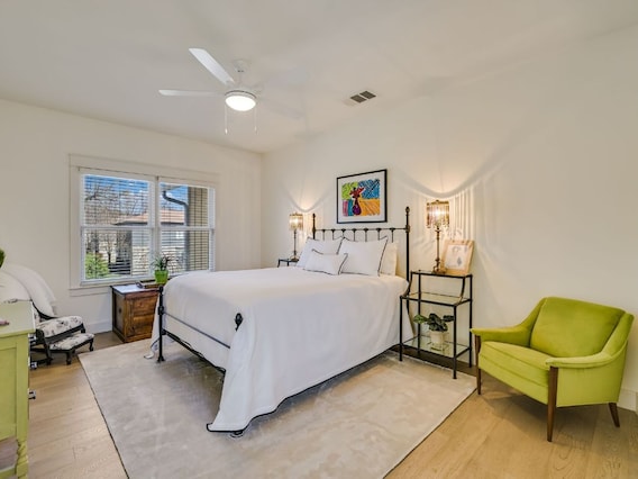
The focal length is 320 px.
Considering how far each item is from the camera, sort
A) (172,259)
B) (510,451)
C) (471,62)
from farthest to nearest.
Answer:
(172,259) → (471,62) → (510,451)

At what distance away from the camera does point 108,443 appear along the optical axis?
2073mm

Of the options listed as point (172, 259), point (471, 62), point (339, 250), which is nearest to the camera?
point (471, 62)

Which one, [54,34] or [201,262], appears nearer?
[54,34]

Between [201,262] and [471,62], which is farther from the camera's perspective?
[201,262]

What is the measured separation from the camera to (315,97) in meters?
3.74

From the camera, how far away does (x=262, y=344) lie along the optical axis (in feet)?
7.57

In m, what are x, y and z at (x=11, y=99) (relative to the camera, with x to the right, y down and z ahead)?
(-3.62, -1.65, 3.67)

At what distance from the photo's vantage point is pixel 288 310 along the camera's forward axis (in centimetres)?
251

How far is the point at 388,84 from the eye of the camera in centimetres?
349

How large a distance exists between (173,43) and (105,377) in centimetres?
307

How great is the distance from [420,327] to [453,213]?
1325 millimetres

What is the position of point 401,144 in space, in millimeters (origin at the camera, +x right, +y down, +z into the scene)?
(1018, -1179, 4075)

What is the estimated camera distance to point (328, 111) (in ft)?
13.8

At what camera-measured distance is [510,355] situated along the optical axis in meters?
2.50

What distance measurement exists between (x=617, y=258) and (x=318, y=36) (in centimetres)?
296

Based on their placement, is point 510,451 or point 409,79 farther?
point 409,79

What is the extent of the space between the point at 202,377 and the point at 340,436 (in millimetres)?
1497

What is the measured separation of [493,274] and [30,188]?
5.45m

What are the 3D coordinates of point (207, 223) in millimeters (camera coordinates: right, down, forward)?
(-1959, -285, 5585)

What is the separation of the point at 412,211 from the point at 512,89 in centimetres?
154

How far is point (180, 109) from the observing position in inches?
158

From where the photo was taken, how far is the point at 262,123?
4524 mm
